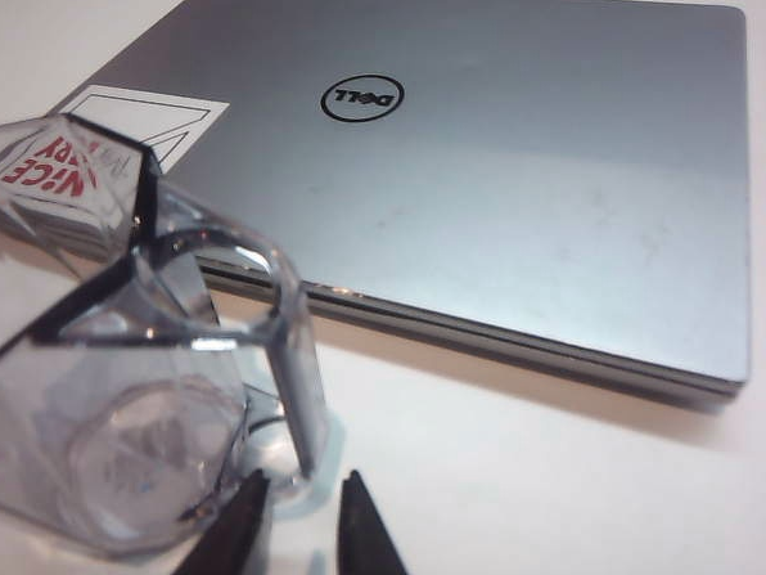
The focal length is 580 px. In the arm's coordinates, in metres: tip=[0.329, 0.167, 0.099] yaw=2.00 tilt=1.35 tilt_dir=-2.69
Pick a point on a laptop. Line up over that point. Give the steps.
Laptop: pixel (492, 175)
Where the gripper would land: below the picture
Gap right in the picture ≈ 0.054 m
Gap up in the picture ≈ 0.148 m
Picture right, in the arm's axes = (cos(yaw), sin(yaw)) = (cos(2.00), sin(2.00)) = (-0.416, 0.909)
Picture up, in the arm's axes = (-sin(yaw), cos(yaw)) = (-0.909, -0.416)
Move = gap right · picture right + gap up · picture up = 0.054 · (-0.416, 0.909) + 0.148 · (-0.909, -0.416) = (-0.157, -0.012) m
Goal = tip + move = (0.329, 0.167) + (-0.157, -0.012) = (0.172, 0.155) m
Length of the move = √((-0.157)² + (-0.012)²) = 0.157 m
Lined up before moving (within 0.02 m)? 0.157 ≥ 0.02, so no
